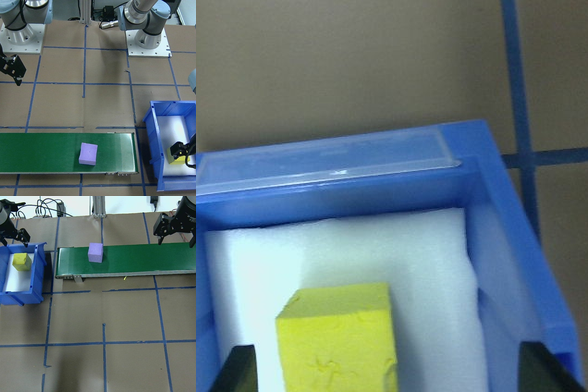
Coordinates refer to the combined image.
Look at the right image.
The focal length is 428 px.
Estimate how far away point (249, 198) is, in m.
0.247
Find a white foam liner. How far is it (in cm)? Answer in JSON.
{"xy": [330, 255], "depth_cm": 27.9}
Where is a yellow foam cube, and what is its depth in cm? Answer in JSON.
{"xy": [339, 356], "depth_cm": 21.5}
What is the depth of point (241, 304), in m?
0.283
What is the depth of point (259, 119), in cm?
30.9
